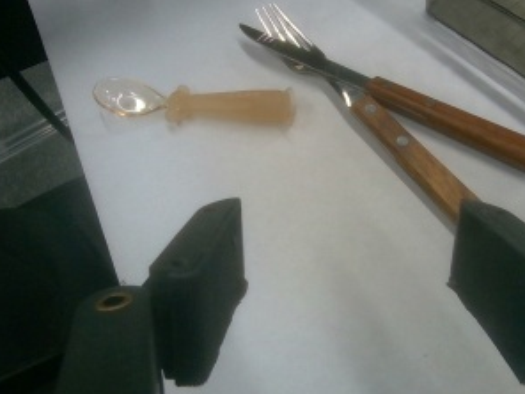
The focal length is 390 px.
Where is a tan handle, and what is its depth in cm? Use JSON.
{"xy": [497, 141], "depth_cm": 18.6}
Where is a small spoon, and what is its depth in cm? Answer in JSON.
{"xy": [263, 105], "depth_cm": 21.8}
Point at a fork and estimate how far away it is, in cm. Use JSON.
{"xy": [437, 181], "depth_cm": 18.1}
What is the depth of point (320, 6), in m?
0.277
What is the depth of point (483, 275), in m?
0.086
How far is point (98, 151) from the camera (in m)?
0.237
